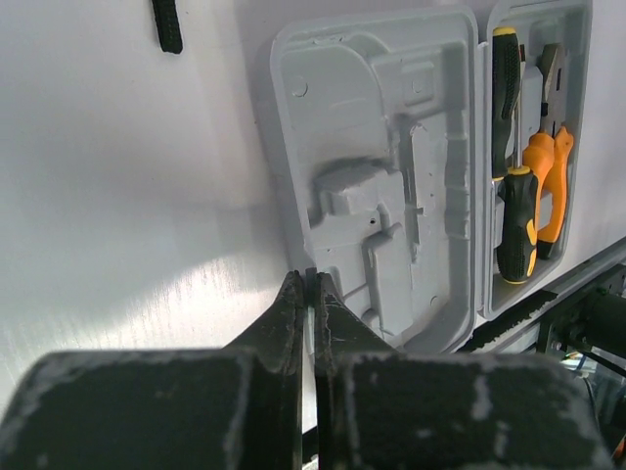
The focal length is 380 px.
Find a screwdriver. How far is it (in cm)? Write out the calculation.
Location: (505, 75)
Edges: (505, 175), (506, 27)
Size in the image = √((506 - 505)² + (175 - 27)²) = 148 px
True size ≈ 8.2 cm
Depth = focal length × true size / size in the image = 380 × 8.2 / 148 = 21.1 cm
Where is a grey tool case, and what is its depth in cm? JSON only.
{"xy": [375, 103], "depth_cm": 18.3}
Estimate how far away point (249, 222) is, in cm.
16.6
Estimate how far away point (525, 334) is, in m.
0.37
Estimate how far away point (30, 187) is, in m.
0.12
